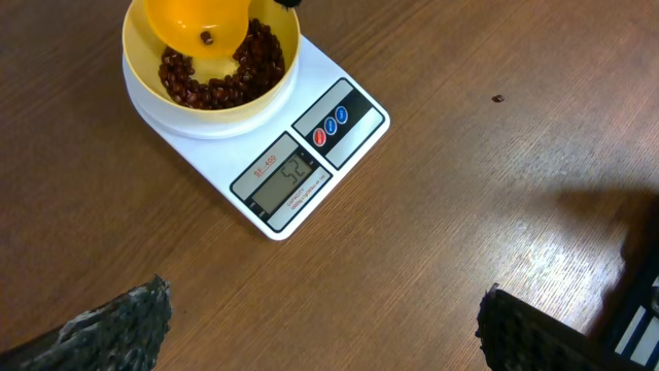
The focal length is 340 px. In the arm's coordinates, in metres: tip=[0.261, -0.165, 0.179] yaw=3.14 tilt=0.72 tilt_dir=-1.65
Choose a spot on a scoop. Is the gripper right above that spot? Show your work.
Scoop: at (181, 19)
Spot straight below the gripper: (312, 285)
Offset right in the picture ≈ -0.099 m
Offset up in the picture ≈ 0.185 m
Picture right, in the arm's axes = (cos(yaw), sin(yaw)) = (cos(3.14), sin(3.14)) = (-1.000, 0.002)
Picture up, in the arm's axes = (-sin(yaw), cos(yaw)) = (-0.002, -1.000)
Move = offset right * picture right + offset up * picture up = -0.099 * (-1.000, 0.002) + 0.185 * (-0.002, -1.000) = (0.099, -0.185) m
New position = tip + move = (0.261, -0.165) + (0.099, -0.185) = (0.360, -0.350) m
Distance to move = sqrt(0.099^2 + (-0.185)^2) = 0.210 m
Lined up (within 0.02 m)? 0.210 >= 0.02, so no
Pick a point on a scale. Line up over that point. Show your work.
Scale: at (275, 159)
Spot straight below the gripper: (312, 285)
Offset right in the picture ≈ -0.033 m
Offset up in the picture ≈ 0.102 m
Picture right, in the arm's axes = (cos(yaw), sin(yaw)) = (cos(3.14), sin(3.14)) = (-1.000, 0.002)
Picture up, in the arm's axes = (-sin(yaw), cos(yaw)) = (-0.002, -1.000)
Move = offset right * picture right + offset up * picture up = -0.033 * (-1.000, 0.002) + 0.102 * (-0.002, -1.000) = (0.033, -0.102) m
New position = tip + move = (0.261, -0.165) + (0.033, -0.102) = (0.294, -0.267) m
Distance to move = sqrt(0.033^2 + (-0.102)^2) = 0.107 m
Already lined up (within 0.02 m)? 0.107 >= 0.02, so no
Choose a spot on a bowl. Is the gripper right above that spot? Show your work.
Bowl: at (142, 44)
Spot straight below the gripper: (312, 285)
Offset right in the picture ≈ -0.127 m
Offset up in the picture ≈ 0.168 m
Picture right, in the arm's axes = (cos(yaw), sin(yaw)) = (cos(3.14), sin(3.14)) = (-1.000, 0.002)
Picture up, in the arm's axes = (-sin(yaw), cos(yaw)) = (-0.002, -1.000)
Move = offset right * picture right + offset up * picture up = -0.127 * (-1.000, 0.002) + 0.168 * (-0.002, -1.000) = (0.127, -0.168) m
New position = tip + move = (0.261, -0.165) + (0.127, -0.168) = (0.388, -0.333) m
Distance to move = sqrt(0.127^2 + (-0.168)^2) = 0.211 m
Lined up (within 0.02 m)? 0.211 >= 0.02, so no
